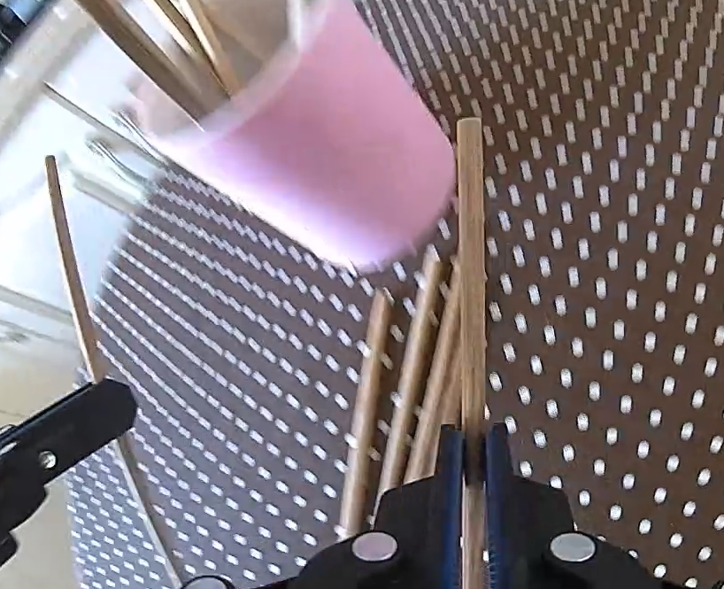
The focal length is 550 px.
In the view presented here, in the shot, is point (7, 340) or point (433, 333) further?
point (7, 340)

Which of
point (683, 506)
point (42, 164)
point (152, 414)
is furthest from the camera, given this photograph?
point (42, 164)

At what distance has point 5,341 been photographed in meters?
0.710

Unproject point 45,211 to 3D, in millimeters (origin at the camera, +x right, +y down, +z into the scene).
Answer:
(-371, -94, 549)

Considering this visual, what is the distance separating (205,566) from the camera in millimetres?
237

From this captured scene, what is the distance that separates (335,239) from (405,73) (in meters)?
0.105

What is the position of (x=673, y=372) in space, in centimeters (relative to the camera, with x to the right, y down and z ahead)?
(10.3, 2.6, 16.0)

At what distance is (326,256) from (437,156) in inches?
2.54

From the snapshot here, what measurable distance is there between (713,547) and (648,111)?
16.9cm

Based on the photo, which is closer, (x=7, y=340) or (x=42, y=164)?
(x=42, y=164)

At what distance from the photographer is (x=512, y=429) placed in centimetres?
18.4

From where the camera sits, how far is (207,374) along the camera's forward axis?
10.58 inches

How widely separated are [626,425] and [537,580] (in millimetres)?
112

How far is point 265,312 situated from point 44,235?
18.75 inches

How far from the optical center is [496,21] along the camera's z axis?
0.245m

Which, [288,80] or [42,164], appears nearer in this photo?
[288,80]

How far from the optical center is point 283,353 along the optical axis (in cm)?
24.6

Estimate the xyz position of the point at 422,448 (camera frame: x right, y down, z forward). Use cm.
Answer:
(2.2, 5.8, 20.0)

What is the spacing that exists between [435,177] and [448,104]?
0.050 metres

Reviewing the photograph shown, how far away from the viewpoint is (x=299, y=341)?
0.244m

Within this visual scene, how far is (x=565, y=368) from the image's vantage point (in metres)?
0.180

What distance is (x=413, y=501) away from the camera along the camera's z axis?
90 mm

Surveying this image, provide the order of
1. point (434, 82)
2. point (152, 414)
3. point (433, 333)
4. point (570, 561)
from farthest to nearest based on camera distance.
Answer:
point (152, 414), point (434, 82), point (433, 333), point (570, 561)
